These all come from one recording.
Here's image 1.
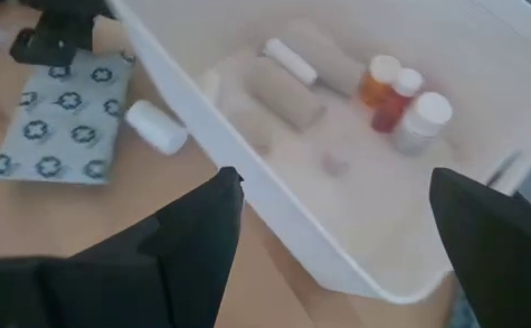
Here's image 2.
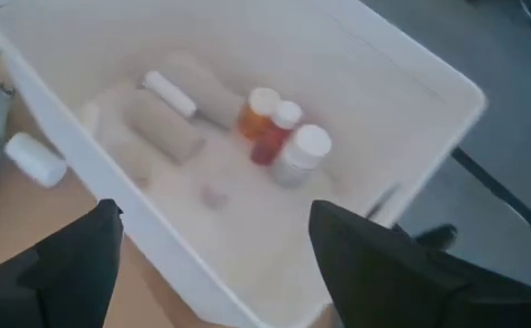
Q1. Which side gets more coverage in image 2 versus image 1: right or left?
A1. right

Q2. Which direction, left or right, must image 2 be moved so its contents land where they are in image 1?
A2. right

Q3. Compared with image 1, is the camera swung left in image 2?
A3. no

